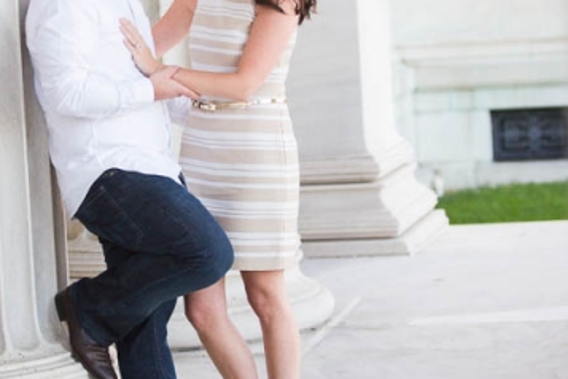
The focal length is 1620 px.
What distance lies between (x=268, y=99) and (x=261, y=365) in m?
2.20

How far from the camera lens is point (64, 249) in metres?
5.78

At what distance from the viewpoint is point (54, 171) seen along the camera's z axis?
5.65 m

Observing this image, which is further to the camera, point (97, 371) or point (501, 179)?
point (501, 179)

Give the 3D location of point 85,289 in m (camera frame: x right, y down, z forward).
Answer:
(-0.67, 0.34, 5.47)

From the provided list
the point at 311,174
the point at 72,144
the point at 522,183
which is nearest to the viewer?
the point at 72,144

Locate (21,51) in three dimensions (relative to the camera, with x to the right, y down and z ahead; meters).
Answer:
(-0.88, -0.46, 5.39)

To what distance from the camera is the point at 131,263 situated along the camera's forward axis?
5.32 m

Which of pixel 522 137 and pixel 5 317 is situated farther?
pixel 522 137

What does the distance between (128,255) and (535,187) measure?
32.8 ft

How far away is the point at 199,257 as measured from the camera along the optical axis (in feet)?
17.2

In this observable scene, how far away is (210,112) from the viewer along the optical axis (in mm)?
5631

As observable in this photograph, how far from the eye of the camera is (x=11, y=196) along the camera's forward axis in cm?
534

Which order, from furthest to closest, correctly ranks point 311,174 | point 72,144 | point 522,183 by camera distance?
point 522,183 → point 311,174 → point 72,144

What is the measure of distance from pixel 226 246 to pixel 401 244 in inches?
218

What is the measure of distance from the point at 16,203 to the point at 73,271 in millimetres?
2866

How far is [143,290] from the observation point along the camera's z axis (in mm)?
5318

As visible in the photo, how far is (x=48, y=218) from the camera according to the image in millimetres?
5561

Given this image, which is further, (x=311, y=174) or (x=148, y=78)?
(x=311, y=174)

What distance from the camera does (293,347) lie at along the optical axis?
5.68 m

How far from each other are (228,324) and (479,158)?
10119mm

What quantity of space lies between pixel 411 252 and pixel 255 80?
5446 mm

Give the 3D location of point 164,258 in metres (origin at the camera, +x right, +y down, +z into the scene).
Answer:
(-0.39, 0.23, 5.26)
